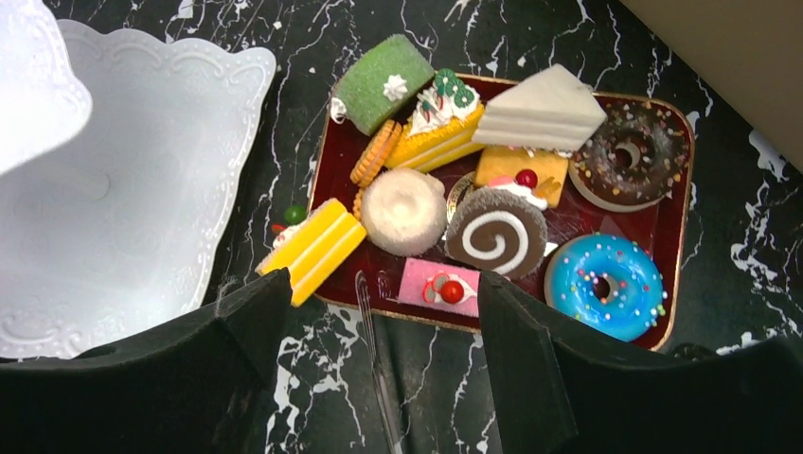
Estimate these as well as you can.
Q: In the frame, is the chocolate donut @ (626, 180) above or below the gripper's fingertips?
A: Above
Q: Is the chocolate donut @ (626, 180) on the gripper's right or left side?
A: Right
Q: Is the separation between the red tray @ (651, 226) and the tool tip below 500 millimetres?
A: Yes
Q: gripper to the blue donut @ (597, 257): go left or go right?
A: Right
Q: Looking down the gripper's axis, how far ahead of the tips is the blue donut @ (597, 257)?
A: 61 millimetres
